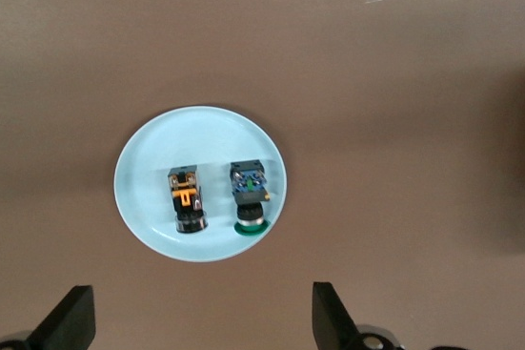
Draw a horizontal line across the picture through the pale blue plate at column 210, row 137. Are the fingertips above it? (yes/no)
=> No.
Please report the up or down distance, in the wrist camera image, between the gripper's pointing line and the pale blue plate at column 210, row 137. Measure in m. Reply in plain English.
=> The pale blue plate is 0.055 m up.
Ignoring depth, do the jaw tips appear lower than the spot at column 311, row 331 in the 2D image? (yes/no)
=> No.
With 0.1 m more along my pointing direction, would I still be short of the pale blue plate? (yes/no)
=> Yes
